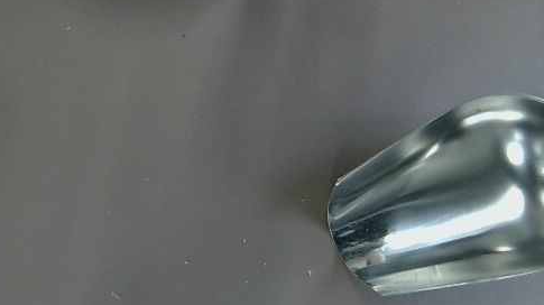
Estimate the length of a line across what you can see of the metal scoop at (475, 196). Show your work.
Physical size ≈ 9.9 cm
Edges: (461, 105), (488, 279)
Apparent size = √((488 − 461)² + (279 − 105)²) = 176 px
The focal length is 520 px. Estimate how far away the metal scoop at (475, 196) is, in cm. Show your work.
Depth = focal length × physical size / apparent size = 520 × 9.9 / 176 = 29.2 cm
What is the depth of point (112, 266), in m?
0.32
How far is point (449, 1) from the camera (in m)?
0.34
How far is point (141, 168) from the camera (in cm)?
33.0
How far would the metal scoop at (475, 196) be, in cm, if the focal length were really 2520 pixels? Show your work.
Depth = focal length × physical size / apparent size = 2520 × 9.9 / 176 = 141.8 cm
